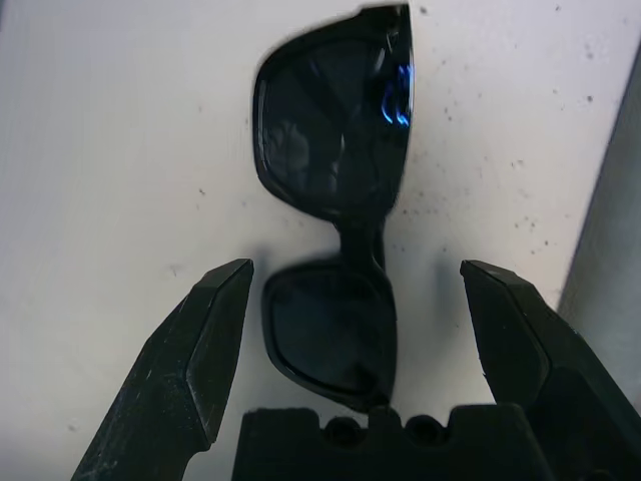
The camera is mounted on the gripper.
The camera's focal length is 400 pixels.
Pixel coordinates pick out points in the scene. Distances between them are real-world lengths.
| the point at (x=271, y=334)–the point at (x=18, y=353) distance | 10.2 centimetres. |
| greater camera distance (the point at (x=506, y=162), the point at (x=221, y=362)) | The point at (x=506, y=162). |
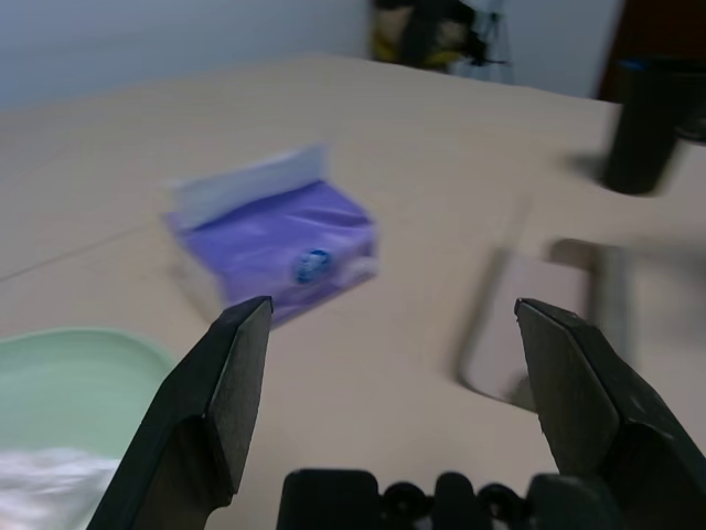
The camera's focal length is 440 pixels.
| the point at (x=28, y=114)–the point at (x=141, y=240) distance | 56.8 centimetres. |
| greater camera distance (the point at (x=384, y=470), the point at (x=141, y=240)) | The point at (x=141, y=240). |
